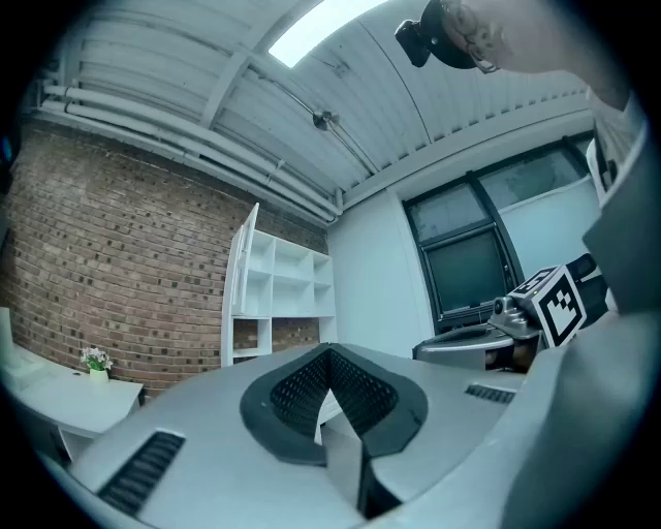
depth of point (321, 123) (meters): 0.891
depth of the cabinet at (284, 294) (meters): 1.456
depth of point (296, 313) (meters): 1.475
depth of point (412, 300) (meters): 1.342
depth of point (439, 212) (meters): 1.614
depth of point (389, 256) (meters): 1.590
